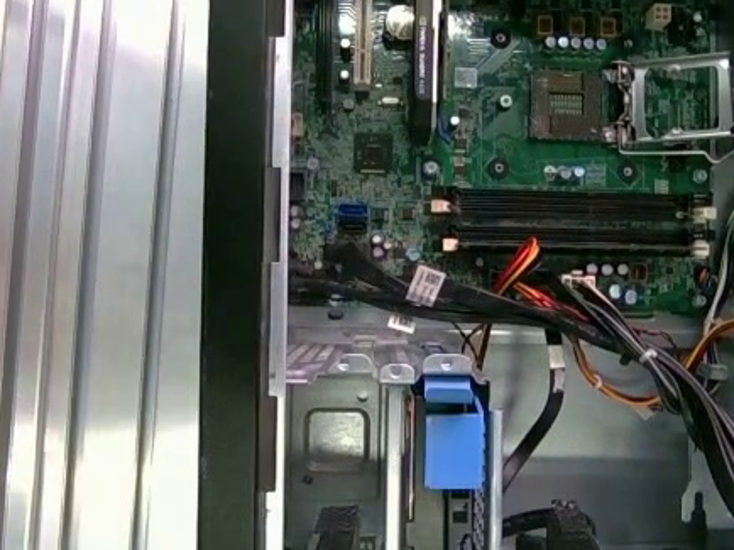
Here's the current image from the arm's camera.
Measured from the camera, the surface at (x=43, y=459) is 39.5 centimeters away.
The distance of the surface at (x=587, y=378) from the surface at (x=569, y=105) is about 15.5 centimeters.
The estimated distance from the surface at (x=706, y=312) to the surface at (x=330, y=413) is 22.4 centimeters.
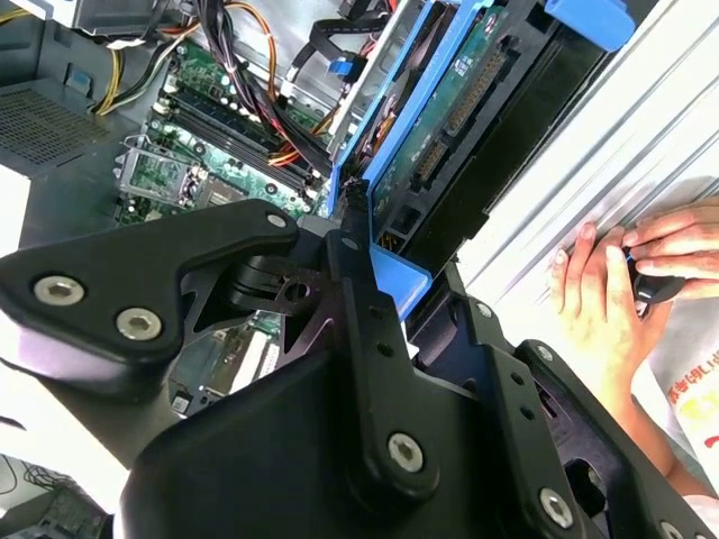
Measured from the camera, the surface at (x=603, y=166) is 41.7 centimeters away.
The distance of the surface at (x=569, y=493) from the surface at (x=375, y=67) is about 23.3 centimeters.
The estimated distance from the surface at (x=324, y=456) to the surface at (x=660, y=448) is 62.4 centimeters.
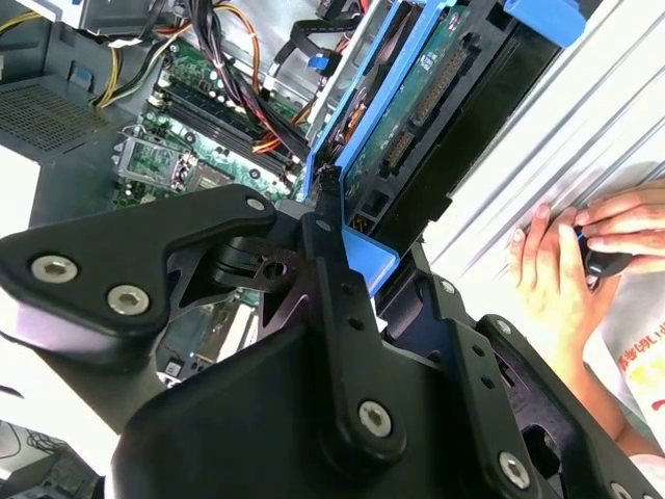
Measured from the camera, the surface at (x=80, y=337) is 6.0 centimeters away.
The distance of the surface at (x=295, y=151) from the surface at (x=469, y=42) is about 25.5 centimeters.
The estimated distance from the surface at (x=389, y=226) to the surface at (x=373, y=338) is 5.5 centimeters.
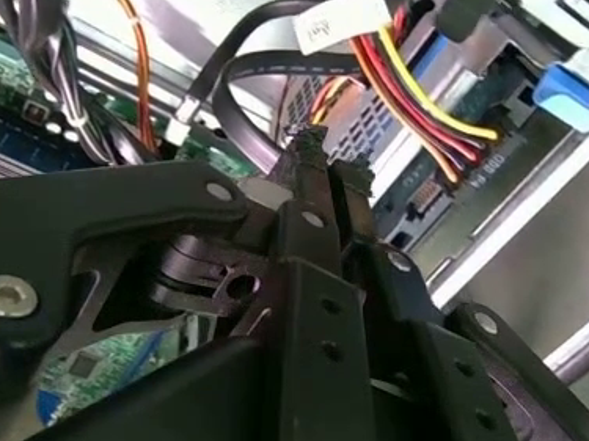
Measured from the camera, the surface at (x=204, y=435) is 7.0 centimeters away.
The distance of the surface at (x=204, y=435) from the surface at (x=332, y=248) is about 5.2 centimeters.
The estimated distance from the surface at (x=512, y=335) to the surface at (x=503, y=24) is 8.8 centimeters.
